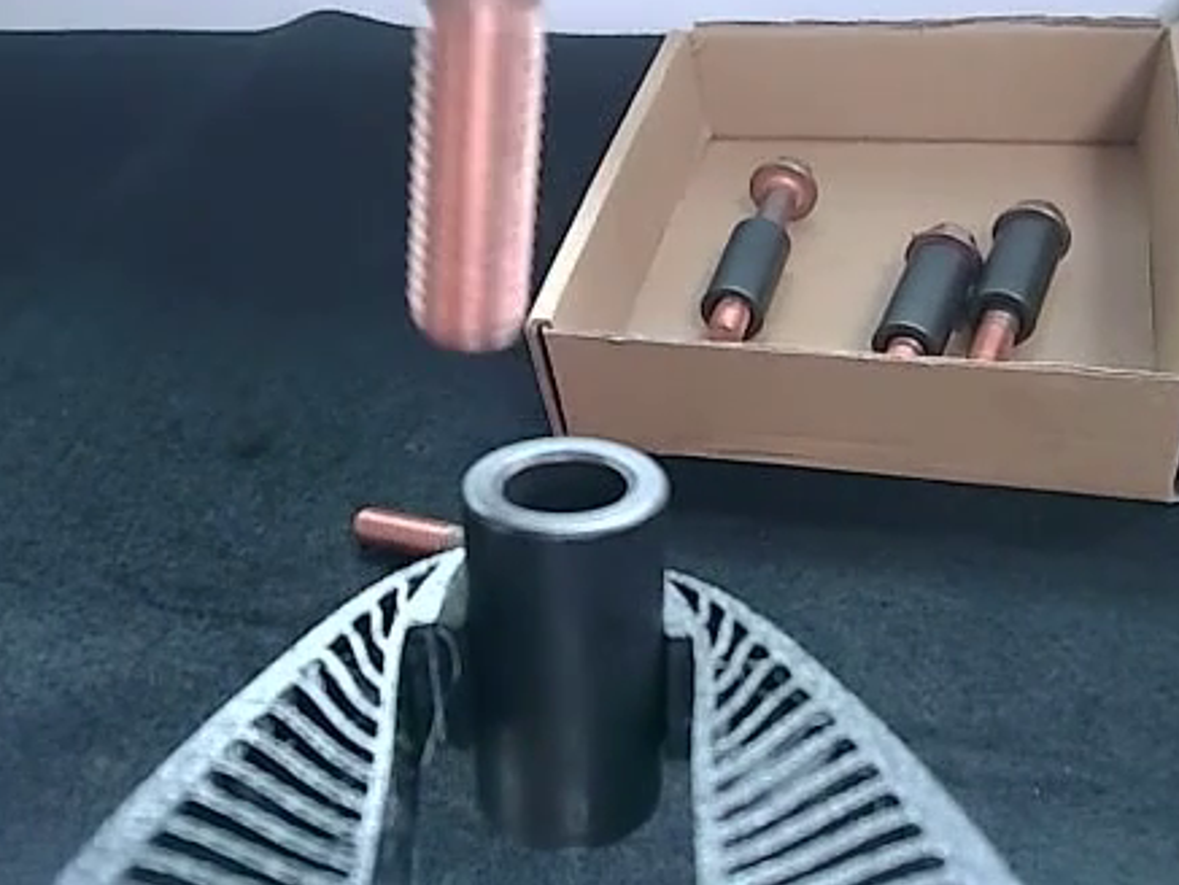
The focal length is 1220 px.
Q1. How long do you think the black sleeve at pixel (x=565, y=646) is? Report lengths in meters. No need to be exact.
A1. 0.04 meters

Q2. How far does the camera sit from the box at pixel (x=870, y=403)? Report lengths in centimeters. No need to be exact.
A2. 28 centimeters

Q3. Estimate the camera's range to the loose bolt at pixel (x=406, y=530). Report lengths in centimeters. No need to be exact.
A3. 30 centimeters

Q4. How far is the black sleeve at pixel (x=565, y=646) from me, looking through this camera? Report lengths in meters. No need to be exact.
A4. 0.11 meters

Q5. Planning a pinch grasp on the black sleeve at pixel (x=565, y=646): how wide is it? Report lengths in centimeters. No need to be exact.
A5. 2 centimeters

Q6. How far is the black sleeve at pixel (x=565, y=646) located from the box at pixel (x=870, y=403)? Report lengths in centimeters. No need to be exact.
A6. 18 centimeters

